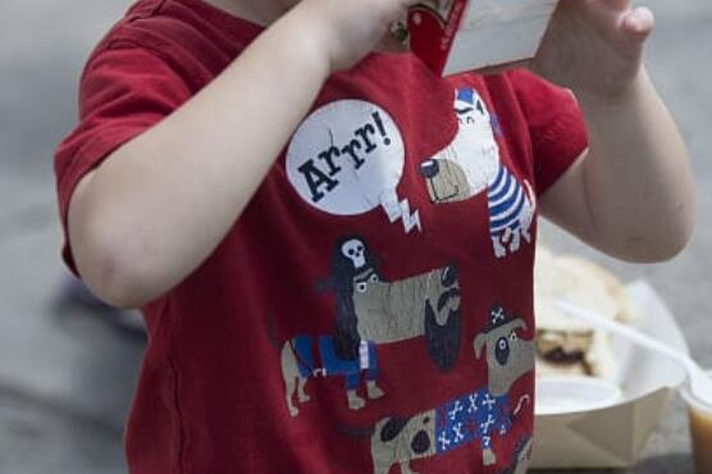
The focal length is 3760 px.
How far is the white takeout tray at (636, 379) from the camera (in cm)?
510.2
